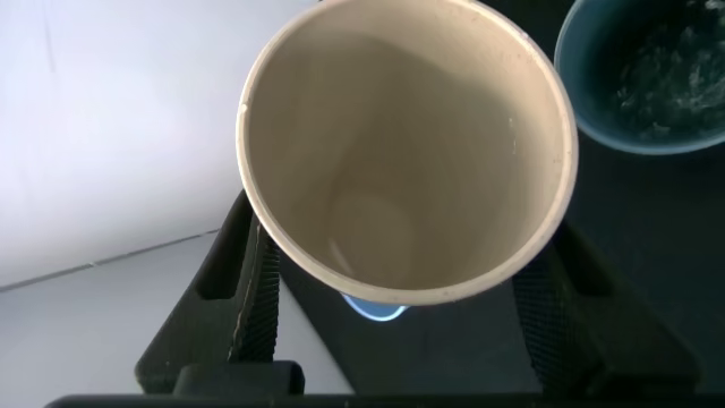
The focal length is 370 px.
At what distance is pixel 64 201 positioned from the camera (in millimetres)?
409

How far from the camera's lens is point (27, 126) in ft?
1.073

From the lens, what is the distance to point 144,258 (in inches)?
21.63

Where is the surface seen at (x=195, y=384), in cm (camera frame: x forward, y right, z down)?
(6.2, -2.7, 3.1)

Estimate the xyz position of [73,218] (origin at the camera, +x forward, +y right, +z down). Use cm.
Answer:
(43.5, -33.9, 1.9)

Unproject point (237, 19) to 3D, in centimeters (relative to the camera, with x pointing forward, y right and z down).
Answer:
(35.2, -11.4, -17.7)

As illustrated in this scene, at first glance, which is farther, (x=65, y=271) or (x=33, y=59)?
(x=65, y=271)

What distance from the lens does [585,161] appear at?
0.234m

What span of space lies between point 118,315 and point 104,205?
15.3 cm

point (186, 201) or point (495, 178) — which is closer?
point (495, 178)

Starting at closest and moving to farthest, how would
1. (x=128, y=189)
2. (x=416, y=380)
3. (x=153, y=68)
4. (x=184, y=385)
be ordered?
(x=184, y=385) < (x=153, y=68) < (x=416, y=380) < (x=128, y=189)

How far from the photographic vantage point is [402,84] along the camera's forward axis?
0.116 meters

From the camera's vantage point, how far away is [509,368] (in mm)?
305

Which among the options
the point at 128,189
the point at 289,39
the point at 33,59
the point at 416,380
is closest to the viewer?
the point at 289,39

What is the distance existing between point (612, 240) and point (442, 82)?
19.3 cm

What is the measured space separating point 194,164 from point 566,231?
466mm

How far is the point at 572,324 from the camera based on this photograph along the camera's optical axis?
2.94 inches

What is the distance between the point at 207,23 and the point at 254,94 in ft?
1.041

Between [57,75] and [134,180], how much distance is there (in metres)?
0.157

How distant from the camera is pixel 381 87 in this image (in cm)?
11.7

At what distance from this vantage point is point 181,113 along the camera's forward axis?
402 mm

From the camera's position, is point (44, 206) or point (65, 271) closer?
point (44, 206)

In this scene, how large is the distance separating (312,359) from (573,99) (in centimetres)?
48.4
